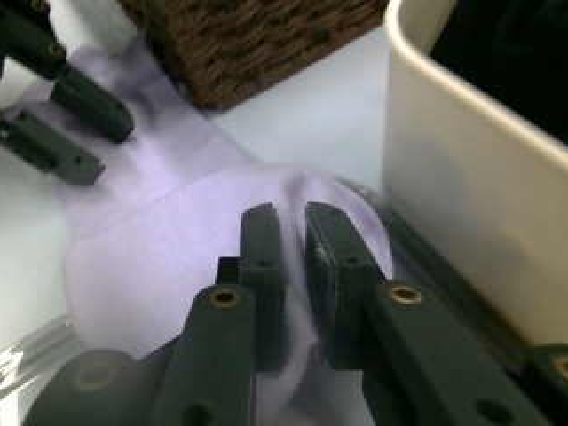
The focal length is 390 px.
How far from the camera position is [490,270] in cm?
11.9

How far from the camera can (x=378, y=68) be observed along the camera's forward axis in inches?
7.80

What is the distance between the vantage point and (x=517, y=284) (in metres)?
0.112

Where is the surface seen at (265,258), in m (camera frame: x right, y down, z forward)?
(-0.004, 0.009, 0.080)

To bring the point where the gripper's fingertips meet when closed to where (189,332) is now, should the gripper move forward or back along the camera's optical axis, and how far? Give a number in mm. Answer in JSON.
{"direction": "back", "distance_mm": 53}

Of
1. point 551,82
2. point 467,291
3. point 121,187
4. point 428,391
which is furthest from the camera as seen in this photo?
point 121,187

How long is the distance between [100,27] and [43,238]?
0.158 meters

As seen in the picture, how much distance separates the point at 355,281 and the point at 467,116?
0.045 meters

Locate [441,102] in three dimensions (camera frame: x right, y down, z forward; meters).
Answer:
(0.037, -0.026, 0.093)

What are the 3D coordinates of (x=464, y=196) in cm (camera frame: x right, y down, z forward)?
(4.8, -0.5, 10.8)

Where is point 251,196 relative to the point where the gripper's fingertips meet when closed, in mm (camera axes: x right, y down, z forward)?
(-11, -14, 3)

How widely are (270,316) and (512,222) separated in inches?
2.52

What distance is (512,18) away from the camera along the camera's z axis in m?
0.102

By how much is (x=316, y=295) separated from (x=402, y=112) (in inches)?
2.36

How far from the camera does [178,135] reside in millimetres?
187

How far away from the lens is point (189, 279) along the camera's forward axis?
109mm

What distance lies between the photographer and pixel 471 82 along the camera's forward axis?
0.114m

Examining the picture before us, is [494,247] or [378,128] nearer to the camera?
[494,247]

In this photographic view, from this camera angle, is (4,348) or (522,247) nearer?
(522,247)

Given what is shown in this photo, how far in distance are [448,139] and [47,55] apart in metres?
0.171

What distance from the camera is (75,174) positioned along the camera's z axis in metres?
0.163

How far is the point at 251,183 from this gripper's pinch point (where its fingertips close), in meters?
0.021

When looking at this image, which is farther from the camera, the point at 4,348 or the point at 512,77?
the point at 4,348

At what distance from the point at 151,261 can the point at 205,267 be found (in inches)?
0.78

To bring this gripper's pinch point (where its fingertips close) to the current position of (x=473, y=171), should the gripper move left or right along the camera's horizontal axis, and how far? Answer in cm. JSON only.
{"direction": "right", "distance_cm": 4.6}

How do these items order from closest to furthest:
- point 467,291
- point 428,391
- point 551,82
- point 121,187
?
point 428,391 → point 551,82 → point 467,291 → point 121,187

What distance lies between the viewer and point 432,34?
0.402ft
